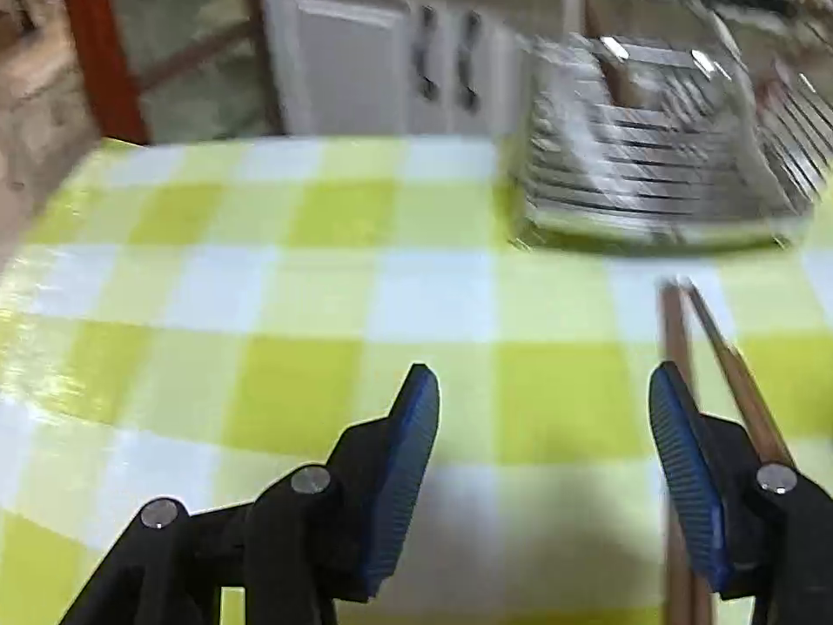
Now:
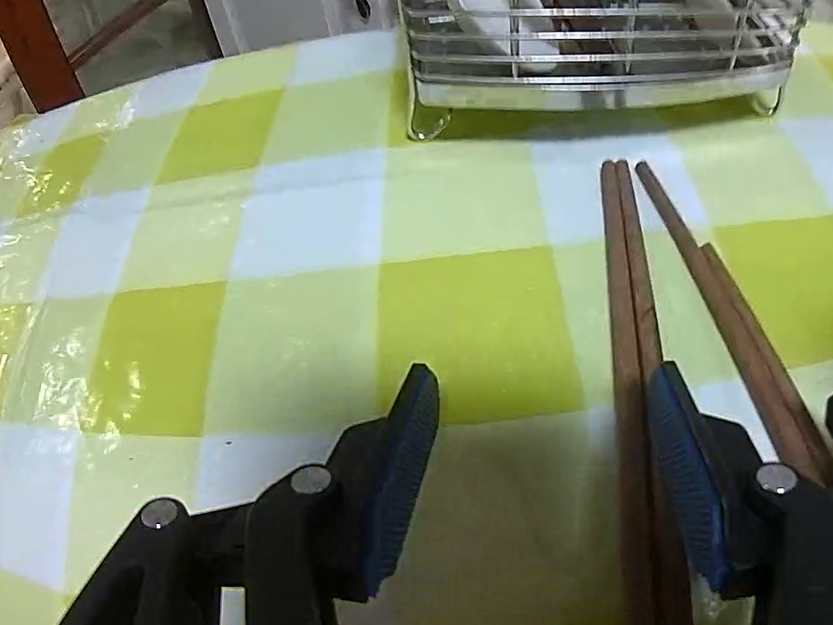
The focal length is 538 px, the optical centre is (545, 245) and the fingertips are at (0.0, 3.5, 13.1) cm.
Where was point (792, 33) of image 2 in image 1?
[816, 189]
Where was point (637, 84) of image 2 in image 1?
[692, 222]
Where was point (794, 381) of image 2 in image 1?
[792, 454]
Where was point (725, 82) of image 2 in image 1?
[758, 223]
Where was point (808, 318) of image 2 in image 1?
[806, 411]
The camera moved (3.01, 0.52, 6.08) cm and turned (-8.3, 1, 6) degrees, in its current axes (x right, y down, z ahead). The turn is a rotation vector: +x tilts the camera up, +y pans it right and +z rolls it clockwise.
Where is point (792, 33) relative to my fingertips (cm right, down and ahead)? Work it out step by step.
Same point in image 1: (816, 189)
Lens distortion: too large to triangulate
Depth by eye ≈ 19.0 cm
Right of the camera ≈ 10.0 cm
Down from the camera ≈ -8.6 cm
Offset = (right, down, depth) - fingertips = (10.0, -8.6, 19.0) - (0.0, 3.5, 13.1) = (10.0, -12.1, 5.9) cm
Would the fingertips close on that exact spot? no
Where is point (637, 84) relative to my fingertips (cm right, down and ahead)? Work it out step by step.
Same point in image 1: (692, 222)
Lens distortion: too large to triangulate
Depth by eye ≈ 18.5 cm
Right of the camera ≈ 3.3 cm
Down from the camera ≈ -5.8 cm
Offset = (right, down, depth) - fingertips = (3.3, -5.8, 18.5) - (0.0, 3.5, 13.1) = (3.3, -9.3, 5.4) cm
Would the fingertips close on that exact spot? no
